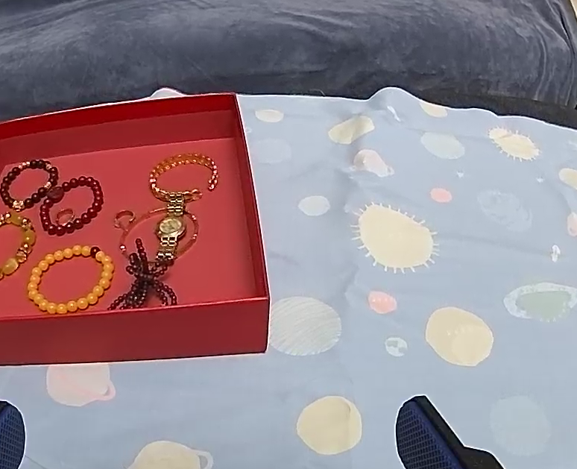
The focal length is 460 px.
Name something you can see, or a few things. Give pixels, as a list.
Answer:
- orange beaded bracelet (71, 280)

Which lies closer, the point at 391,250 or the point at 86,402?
the point at 86,402

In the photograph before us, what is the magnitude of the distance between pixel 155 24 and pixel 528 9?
3.170ft

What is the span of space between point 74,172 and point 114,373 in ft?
0.728

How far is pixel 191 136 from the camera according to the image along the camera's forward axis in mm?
423

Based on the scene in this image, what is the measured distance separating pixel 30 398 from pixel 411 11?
1.028 meters

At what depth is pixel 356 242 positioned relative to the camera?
331 mm

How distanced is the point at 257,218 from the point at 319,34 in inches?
28.82

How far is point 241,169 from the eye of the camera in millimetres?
381

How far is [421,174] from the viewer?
1.340 ft

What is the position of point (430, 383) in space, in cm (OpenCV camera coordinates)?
(8.6, 8.5, 25.4)

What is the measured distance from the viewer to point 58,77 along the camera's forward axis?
807 millimetres

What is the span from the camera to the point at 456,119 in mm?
489

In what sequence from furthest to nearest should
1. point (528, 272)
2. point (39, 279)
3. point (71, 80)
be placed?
point (71, 80) → point (528, 272) → point (39, 279)

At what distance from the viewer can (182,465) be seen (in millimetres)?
210

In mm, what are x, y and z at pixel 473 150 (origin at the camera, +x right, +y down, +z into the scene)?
(192, -88, 446)

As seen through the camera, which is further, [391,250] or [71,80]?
[71,80]

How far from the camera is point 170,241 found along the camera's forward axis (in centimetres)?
32.3
